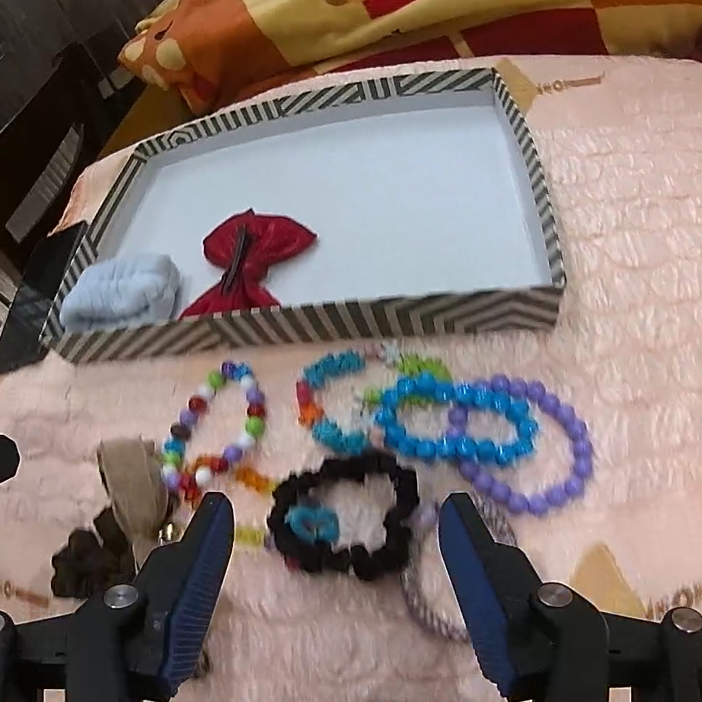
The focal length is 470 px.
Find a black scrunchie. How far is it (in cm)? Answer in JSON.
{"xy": [314, 557], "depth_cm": 18.5}
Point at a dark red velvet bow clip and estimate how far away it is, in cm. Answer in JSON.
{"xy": [246, 244], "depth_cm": 28.1}
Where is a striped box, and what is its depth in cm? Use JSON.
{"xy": [508, 307], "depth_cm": 20.4}
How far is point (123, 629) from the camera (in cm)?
6.6
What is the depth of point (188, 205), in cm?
35.3
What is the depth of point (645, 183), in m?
0.24
